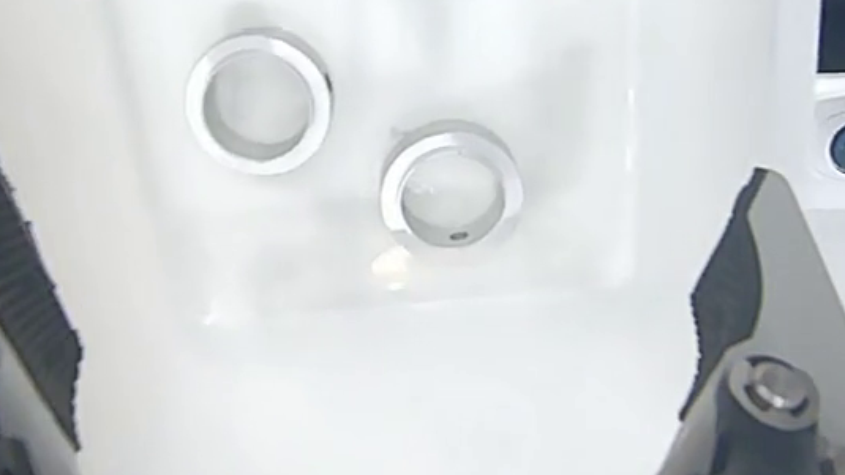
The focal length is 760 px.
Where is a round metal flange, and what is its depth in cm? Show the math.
Location: (450, 191)
Endpoints: (381, 186), (522, 186)
Size in pixels = 522 - 381 = 141 px
Real size ≈ 4.8 cm
Distance = focal length · real size / size in pixels = 760 · 4.8 / 141 = 25.9 cm
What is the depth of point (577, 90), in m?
0.260
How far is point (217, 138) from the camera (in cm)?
26.0
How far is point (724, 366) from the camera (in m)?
0.083
